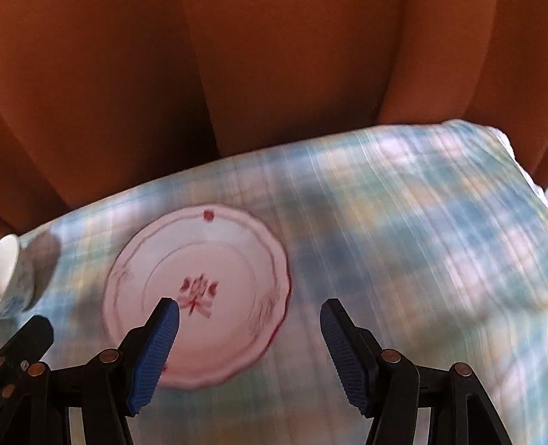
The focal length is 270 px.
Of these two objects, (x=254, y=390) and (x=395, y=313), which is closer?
(x=254, y=390)

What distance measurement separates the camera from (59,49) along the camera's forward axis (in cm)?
15.9

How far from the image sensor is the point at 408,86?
0.960 ft

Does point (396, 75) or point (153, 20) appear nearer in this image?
point (153, 20)

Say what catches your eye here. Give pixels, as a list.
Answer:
- bowls (4, 276)

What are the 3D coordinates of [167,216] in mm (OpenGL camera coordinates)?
(-109, 7, -258)

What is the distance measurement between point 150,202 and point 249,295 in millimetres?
184

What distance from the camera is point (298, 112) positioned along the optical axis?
0.31 metres

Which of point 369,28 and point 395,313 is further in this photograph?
point 369,28

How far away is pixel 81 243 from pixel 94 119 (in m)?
0.17

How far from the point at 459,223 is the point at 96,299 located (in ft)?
1.38

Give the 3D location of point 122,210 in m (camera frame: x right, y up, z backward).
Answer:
(-0.197, 0.018, -0.309)

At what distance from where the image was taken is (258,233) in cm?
23.6

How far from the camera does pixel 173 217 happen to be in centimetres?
25.8

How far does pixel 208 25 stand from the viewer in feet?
0.60

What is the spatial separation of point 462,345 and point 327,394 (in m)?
0.13

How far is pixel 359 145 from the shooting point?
0.33m

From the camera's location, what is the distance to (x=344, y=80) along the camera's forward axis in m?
0.29
